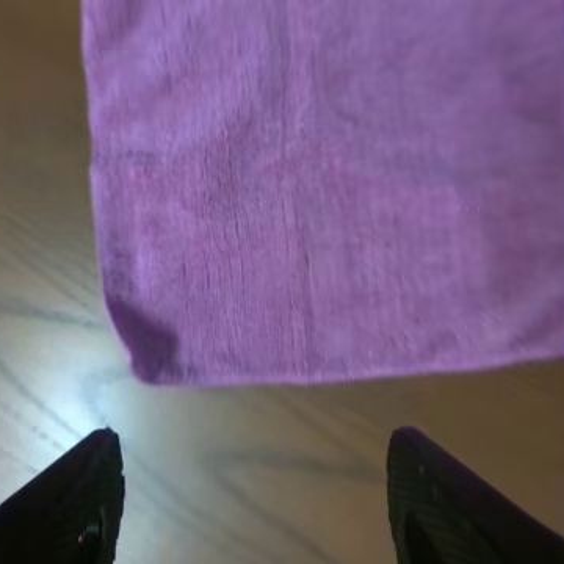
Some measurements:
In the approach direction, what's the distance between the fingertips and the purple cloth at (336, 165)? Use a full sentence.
The purple cloth at (336, 165) lies ahead of the gripper tips, along the gripper axis, by 24.8 centimetres.

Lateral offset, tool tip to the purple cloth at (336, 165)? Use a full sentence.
The lateral offset of the purple cloth at (336, 165) from the gripper fingertips is 5.2 centimetres to the right.

